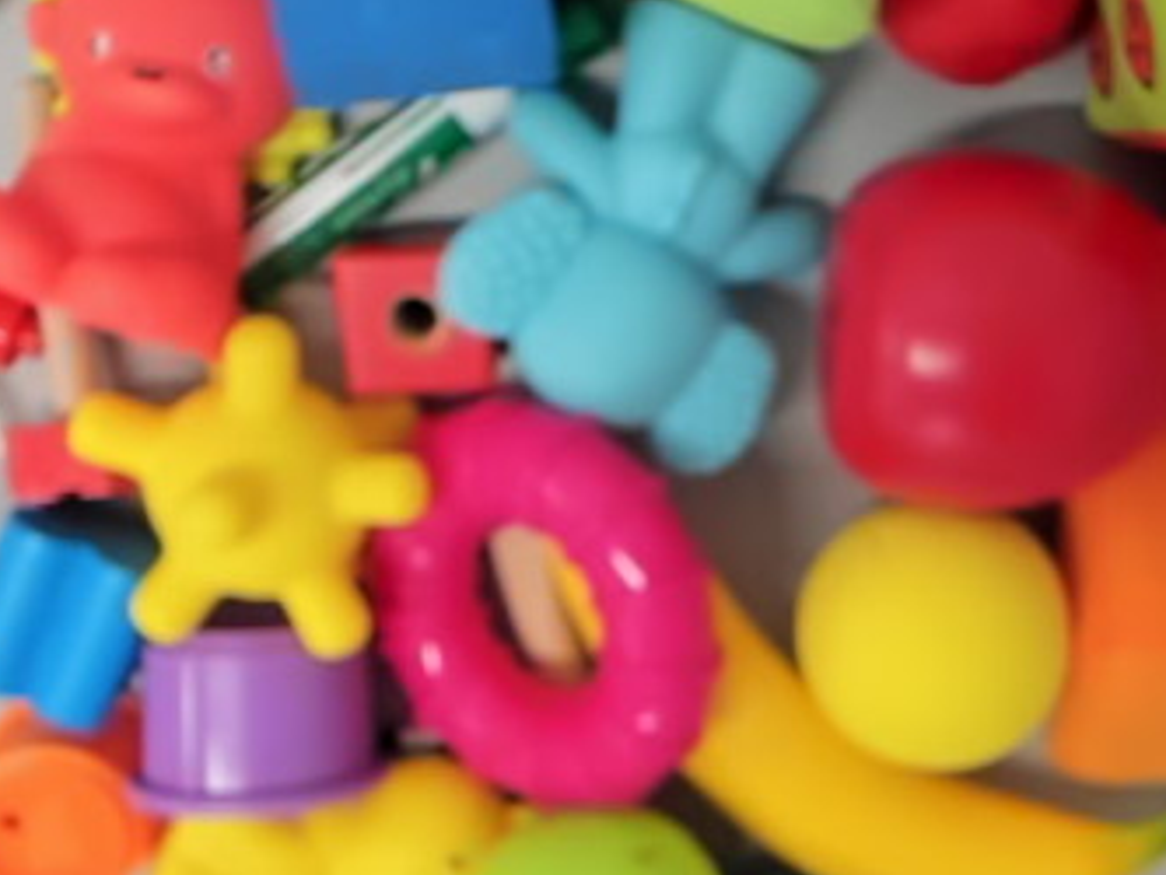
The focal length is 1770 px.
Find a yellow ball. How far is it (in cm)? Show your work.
Position in the image: (933, 638)
Endpoints: (796, 640), (1066, 640)
Size in the image = 1066 - 796 = 270 px
True size ≈ 5.9 cm
Depth = focal length × true size / size in the image = 1770 × 5.9 / 270 = 38.7 cm
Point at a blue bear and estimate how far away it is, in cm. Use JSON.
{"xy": [646, 229], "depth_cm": 36.9}
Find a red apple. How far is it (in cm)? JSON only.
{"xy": [1006, 330], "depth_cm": 34.4}
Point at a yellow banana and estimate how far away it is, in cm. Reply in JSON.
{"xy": [877, 803], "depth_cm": 40.9}
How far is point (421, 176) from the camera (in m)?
0.384
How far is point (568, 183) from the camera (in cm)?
37.0
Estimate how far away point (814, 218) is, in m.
0.391
